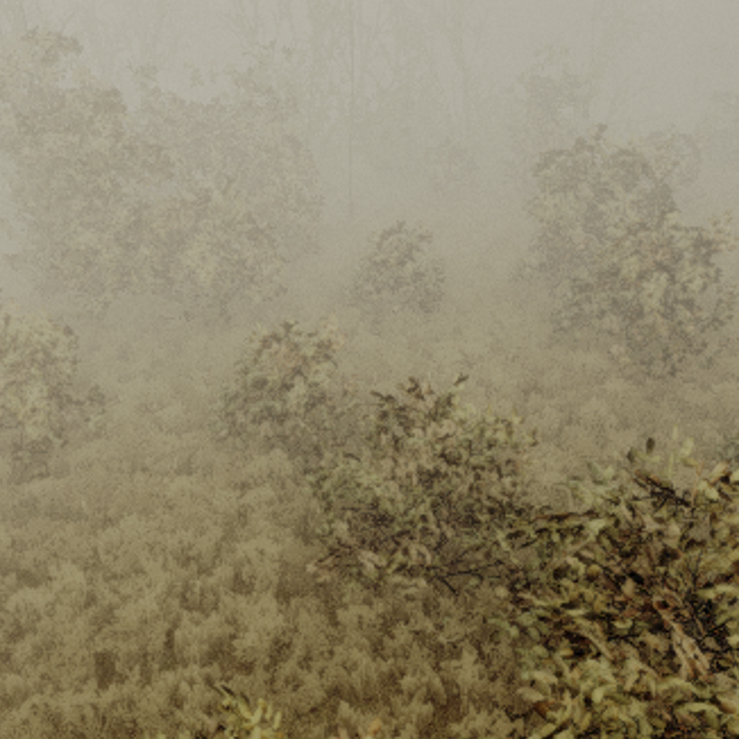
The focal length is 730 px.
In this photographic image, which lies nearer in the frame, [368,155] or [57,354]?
[57,354]

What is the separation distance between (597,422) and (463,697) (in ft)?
18.6

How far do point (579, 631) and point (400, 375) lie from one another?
7.87 metres

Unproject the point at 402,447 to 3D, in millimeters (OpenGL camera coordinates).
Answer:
(304, -822, -7755)

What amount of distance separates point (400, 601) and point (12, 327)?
6.88 meters

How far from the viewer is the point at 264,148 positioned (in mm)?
19434

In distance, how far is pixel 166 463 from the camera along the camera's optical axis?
10.6 metres

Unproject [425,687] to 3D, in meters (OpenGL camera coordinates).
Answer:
(0.48, -2.97, -6.93)

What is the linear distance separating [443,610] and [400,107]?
2494cm

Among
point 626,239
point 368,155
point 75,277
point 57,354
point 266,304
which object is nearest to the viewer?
point 57,354

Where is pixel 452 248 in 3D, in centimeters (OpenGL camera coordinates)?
(222, 344, -2078)

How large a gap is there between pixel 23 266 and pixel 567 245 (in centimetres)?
1232

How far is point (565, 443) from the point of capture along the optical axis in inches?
442

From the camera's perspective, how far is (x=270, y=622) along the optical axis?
7286 mm

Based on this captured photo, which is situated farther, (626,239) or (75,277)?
(75,277)

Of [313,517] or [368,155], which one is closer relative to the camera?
[313,517]

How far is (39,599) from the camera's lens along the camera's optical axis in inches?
306

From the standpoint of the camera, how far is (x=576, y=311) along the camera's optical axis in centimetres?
1572

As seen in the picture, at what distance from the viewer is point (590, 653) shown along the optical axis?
480cm

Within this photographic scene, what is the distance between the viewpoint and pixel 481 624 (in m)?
7.68

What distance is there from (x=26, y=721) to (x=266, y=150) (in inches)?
624

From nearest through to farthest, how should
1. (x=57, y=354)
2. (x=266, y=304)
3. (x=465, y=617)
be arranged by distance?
1. (x=465, y=617)
2. (x=57, y=354)
3. (x=266, y=304)
